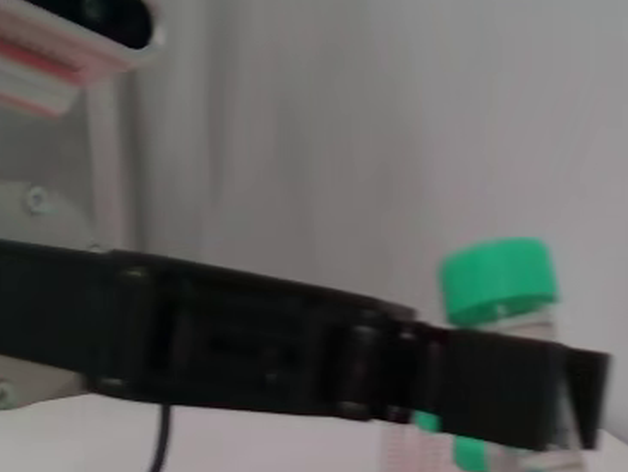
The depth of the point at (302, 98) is 979 mm.
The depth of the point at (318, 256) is 983 mm.
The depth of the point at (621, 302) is 620 mm.
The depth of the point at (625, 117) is 605 mm.
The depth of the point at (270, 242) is 1075 mm.
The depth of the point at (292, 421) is 642 mm.
